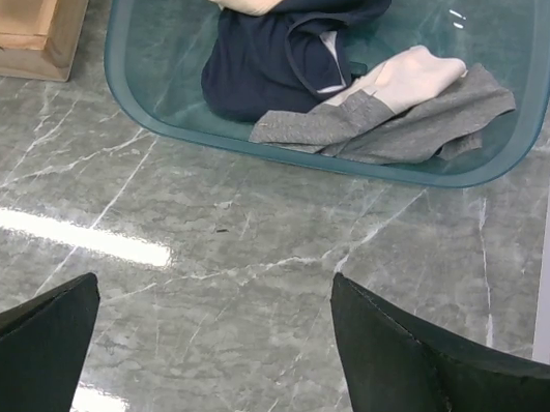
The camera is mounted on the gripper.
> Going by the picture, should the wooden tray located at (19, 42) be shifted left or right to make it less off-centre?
Right
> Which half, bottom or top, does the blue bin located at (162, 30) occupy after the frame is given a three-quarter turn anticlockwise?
Top
